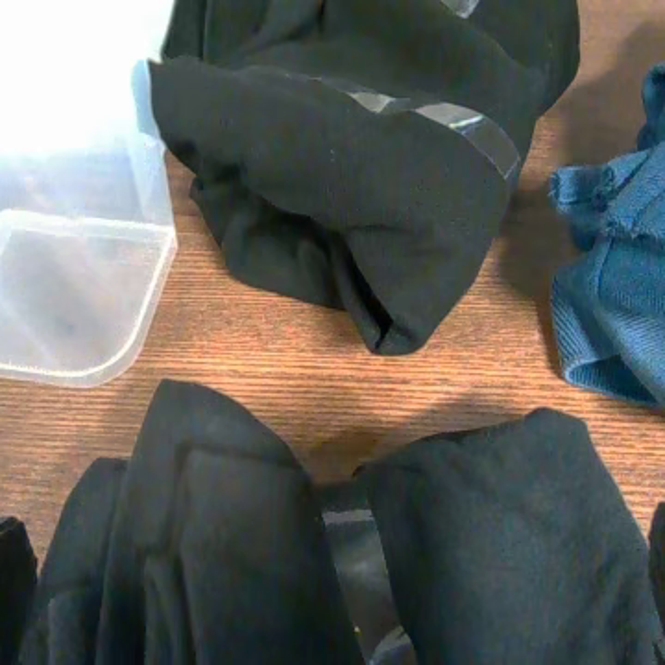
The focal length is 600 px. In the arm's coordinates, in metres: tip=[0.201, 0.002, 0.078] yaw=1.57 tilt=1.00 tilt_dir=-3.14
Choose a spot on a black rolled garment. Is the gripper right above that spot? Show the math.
Black rolled garment: at (340, 536)
Where the gripper would land: (317, 610)
Offset right in the picture ~ 0.006 m
Offset up in the picture ~ 0.021 m
Picture right, in the arm's axes = (cos(yaw), sin(yaw)) = (cos(1.57), sin(1.57)) = (0.001, 1.000)
Picture up, in the arm's axes = (-sin(yaw), cos(yaw)) = (-1.000, 0.001)
Move = offset right * picture right + offset up * picture up = 0.006 * (0.001, 1.000) + 0.021 * (-1.000, 0.001) = (-0.021, 0.006) m
New position = tip + move = (0.201, 0.002) + (-0.021, 0.006) = (0.180, 0.008) m
Distance to move = sqrt((-0.021)**2 + 0.006**2) = 0.022 m
Lined up (within 0.02 m)? 0.022 >= 0.02, so no
